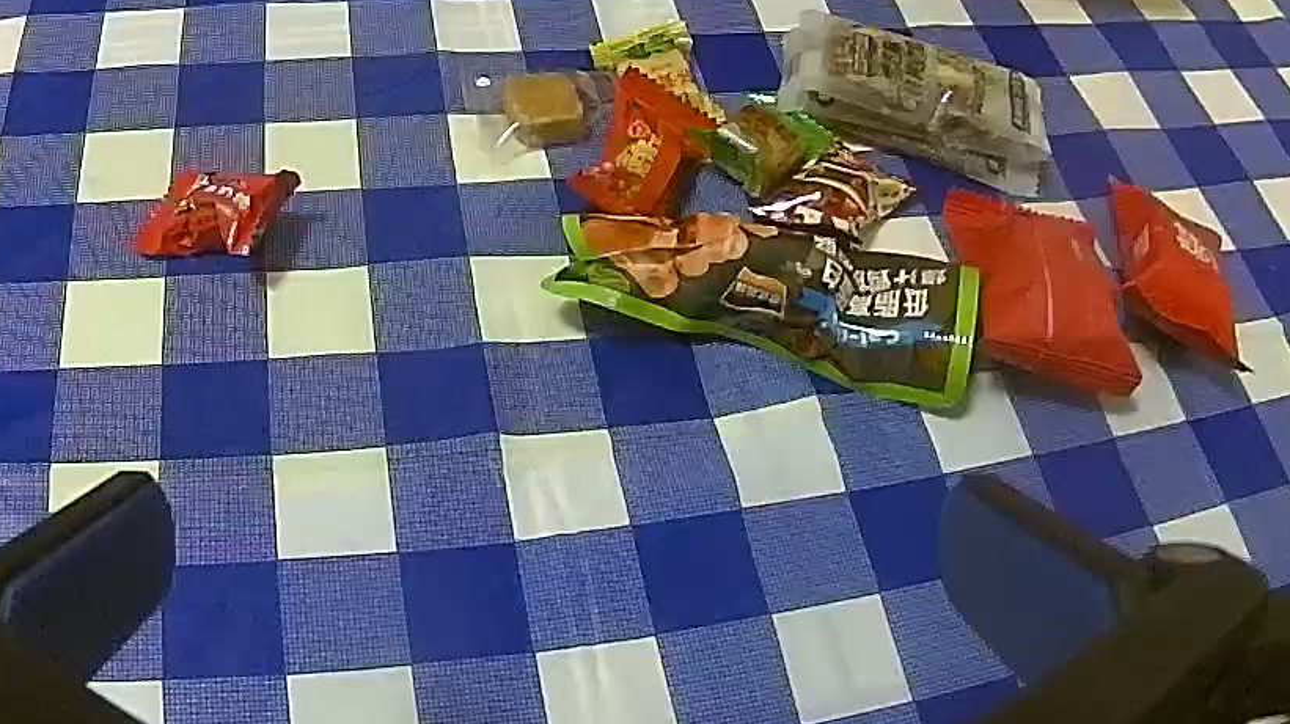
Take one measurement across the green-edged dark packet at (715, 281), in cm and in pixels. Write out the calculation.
Physical size ≈ 10.8 cm
Edges: (572, 248), (973, 342)
Apparent size = √((973 - 572)² + (342 - 248)²) = 412 px
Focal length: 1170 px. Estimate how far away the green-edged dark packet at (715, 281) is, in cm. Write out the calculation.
Distance from the camera = focal length · physical size / apparent size = 1170 · 10.8 / 412 = 30.7 cm
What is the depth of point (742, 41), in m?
0.383
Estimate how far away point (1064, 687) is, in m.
0.072
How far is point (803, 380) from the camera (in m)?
0.298
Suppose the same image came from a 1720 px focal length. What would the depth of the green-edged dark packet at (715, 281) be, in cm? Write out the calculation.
Distance from the camera = focal length · physical size / apparent size = 1720 · 10.8 / 412 = 45.1 cm
